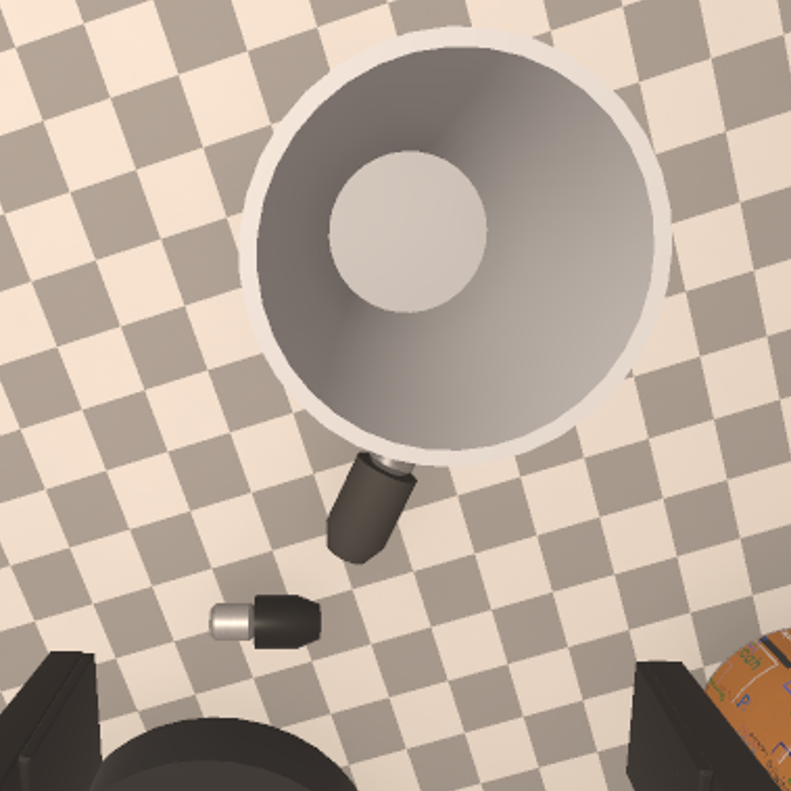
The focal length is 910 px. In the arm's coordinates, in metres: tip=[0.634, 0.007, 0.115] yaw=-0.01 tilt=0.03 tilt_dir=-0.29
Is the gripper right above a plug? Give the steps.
Plug: at (368, 506)
Going straight down, the gripper lands at: (352, 485)
Gap right in the image ≈ 0.005 m
Gap up in the image ≈ -0.005 m
Image right, in the arm's axes = (cos(yaw), sin(yaw)) = (cos(-0.01), sin(-0.01)) = (1.000, -0.010)
Image up, in the arm's axes = (-sin(yaw), cos(yaw)) = (0.010, 1.000)
Move = gap right · image right + gap up · image up = 0.005 · (1.000, -0.010) + (-0.005) · (0.010, 1.000) = (0.005, -0.005) m
Target = tip + move = (0.634, 0.007) + (0.005, -0.005) = (0.639, 0.002) m
Length of the move = √(0.005² + (-0.005)²) = 0.007 m
Lined up (within 0.02 m)? 0.007 < 0.02, so yes
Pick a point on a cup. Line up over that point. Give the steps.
Cup: at (456, 247)
Going straight down, the gripper lands at: (352, 485)
Gap right in the image ≈ 0.029 m
Gap up in the image ≈ 0.068 m
Image right, in the arm's axes = (cos(yaw), sin(yaw)) = (cos(-0.01), sin(-0.01)) = (1.000, -0.010)
Image up, in the arm's axes = (-sin(yaw), cos(yaw)) = (0.010, 1.000)
Move = gap right · image right + gap up · image up = 0.029 · (1.000, -0.010) + 0.068 · (0.010, 1.000) = (0.030, 0.068) m
Target = tip + move = (0.634, 0.007) + (0.030, 0.068) = (0.664, 0.075) m
Length of the move = √(0.030² + 0.068²) = 0.074 m
Lined up before the move (within 0.02 m)? 0.074 ≥ 0.02, so no
